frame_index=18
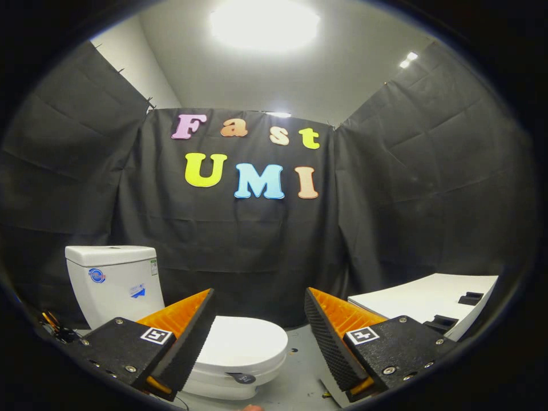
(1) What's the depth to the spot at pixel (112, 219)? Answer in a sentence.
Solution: Seen from the camera, the spot at pixel (112, 219) lies at a depth of 96 cm.
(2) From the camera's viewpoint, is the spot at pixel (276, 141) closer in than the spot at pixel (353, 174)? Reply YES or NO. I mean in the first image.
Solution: NO
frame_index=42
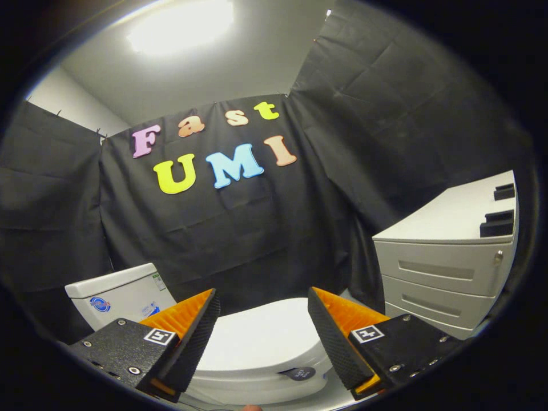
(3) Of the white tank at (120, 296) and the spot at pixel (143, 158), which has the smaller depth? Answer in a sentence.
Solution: Between the white tank at (120, 296) and the spot at pixel (143, 158), the one that comes first in depth is the white tank at (120, 296).
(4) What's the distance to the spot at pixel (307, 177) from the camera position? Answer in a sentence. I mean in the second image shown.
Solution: The spot at pixel (307, 177) sits 133 cm from the camera.
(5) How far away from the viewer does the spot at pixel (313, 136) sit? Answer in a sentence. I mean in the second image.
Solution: The depth at the spot at pixel (313, 136) is 130 cm.
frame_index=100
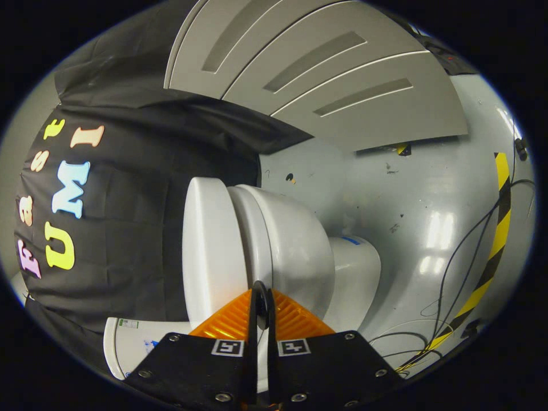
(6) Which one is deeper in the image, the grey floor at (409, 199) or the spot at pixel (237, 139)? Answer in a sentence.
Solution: Comparing the spot at pixel (237, 139) with the grey floor at (409, 199), the object at greater depth is the spot at pixel (237, 139).
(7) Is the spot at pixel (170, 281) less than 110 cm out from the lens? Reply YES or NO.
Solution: YES
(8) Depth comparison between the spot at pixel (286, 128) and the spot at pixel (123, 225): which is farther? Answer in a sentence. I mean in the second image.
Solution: Between the spot at pixel (123, 225) and the spot at pixel (286, 128), the one that lies farther from the camera is the spot at pixel (286, 128).
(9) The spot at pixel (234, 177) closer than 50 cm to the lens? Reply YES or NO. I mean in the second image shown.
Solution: NO
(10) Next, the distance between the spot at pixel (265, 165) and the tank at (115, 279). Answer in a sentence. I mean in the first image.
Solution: The vector from the spot at pixel (265, 165) to the tank at (115, 279) has a length of 132 cm.
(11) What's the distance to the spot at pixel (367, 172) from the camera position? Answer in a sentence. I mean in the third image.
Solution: Measured from the camera, the spot at pixel (367, 172) is 47 cm away.
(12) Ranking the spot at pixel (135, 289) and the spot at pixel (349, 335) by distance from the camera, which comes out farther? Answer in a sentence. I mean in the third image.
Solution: Looking at the spot at pixel (135, 289) and the spot at pixel (349, 335), the one further back is the spot at pixel (135, 289).
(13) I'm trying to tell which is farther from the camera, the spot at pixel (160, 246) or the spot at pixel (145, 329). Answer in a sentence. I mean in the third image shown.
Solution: Seen from the camera, of the spot at pixel (160, 246) and the spot at pixel (145, 329) the further one is the spot at pixel (160, 246).
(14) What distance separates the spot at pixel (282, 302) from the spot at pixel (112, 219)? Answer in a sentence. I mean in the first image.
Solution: Taking depth into account, the spot at pixel (282, 302) and the spot at pixel (112, 219) are 138 cm apart.
